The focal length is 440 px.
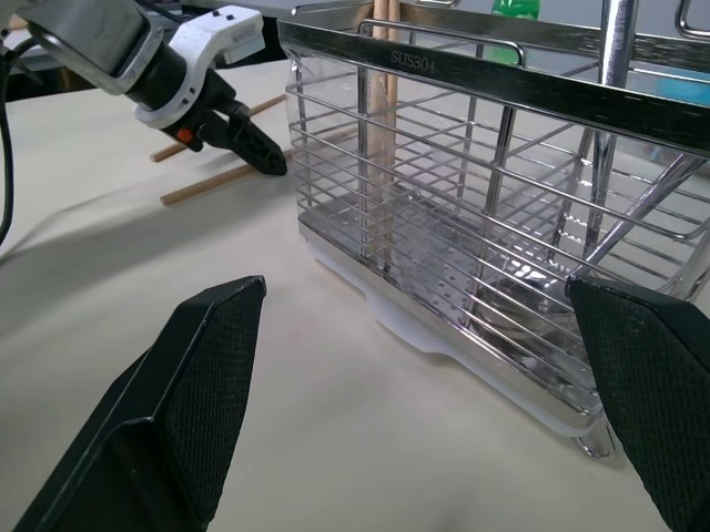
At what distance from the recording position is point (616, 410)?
0.082m

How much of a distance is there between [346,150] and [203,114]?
0.576ft

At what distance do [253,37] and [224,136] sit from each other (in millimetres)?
86

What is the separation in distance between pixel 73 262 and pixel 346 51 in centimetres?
24.0

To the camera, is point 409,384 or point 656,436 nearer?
point 656,436

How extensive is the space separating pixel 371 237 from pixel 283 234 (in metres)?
0.105

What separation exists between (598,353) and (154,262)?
0.925ft

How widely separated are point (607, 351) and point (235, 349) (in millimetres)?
72

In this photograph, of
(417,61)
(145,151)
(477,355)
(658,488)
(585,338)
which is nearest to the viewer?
(658,488)

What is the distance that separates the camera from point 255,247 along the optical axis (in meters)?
0.315

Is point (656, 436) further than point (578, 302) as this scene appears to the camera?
No

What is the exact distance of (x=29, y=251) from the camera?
1.009 feet

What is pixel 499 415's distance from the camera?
0.664ft

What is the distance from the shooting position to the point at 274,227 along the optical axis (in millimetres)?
338

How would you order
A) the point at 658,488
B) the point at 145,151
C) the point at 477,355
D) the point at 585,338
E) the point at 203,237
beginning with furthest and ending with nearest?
the point at 145,151
the point at 203,237
the point at 477,355
the point at 585,338
the point at 658,488

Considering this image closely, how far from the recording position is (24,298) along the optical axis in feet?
0.872

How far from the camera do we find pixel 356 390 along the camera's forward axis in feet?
0.700

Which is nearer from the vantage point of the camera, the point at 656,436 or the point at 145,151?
the point at 656,436

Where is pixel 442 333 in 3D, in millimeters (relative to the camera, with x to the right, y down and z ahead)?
(48, 35, 228)

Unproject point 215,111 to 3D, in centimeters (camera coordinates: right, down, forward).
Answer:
(-11.0, -12.6, 35.4)

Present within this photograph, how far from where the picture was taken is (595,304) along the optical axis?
9.0cm

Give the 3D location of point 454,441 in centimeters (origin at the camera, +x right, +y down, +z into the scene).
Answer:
(4.6, 7.7, 19.1)

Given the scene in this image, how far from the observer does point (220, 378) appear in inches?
2.91
